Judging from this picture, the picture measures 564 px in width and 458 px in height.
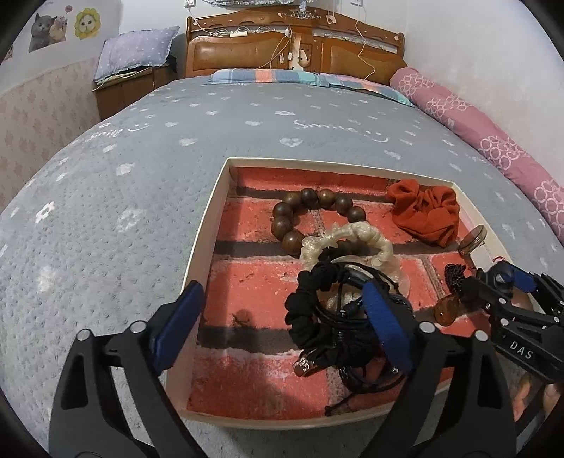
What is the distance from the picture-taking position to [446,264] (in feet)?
0.59

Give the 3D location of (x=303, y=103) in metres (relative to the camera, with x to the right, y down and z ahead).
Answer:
(0.072, -0.403, 0.644)

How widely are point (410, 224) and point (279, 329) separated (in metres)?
0.17

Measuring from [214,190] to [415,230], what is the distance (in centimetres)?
20.3

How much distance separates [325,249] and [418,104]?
1.47 meters

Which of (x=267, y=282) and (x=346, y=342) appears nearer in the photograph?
(x=346, y=342)

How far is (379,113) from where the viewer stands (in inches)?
27.20

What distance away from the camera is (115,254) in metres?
0.16

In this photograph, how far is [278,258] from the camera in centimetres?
17.8

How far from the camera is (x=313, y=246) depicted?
150 millimetres

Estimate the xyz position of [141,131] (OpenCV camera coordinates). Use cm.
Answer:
(-32.8, -21.7, 39.8)

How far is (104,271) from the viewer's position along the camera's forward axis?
0.475 ft

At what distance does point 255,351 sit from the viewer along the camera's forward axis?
12.1 cm

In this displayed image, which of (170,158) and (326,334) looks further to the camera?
(170,158)

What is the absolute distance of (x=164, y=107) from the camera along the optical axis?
0.57 meters

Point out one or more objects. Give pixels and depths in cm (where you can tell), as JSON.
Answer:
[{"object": "black scrunchie", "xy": [310, 310], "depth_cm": 11.6}, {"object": "tray", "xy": [206, 225], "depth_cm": 16.1}, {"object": "grey bedspread", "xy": [141, 148], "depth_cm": 33.1}, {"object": "wooden bead bracelet", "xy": [307, 211]}]

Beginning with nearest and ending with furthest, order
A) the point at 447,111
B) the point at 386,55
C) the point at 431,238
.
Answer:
1. the point at 431,238
2. the point at 447,111
3. the point at 386,55

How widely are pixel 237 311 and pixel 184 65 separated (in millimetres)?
1810
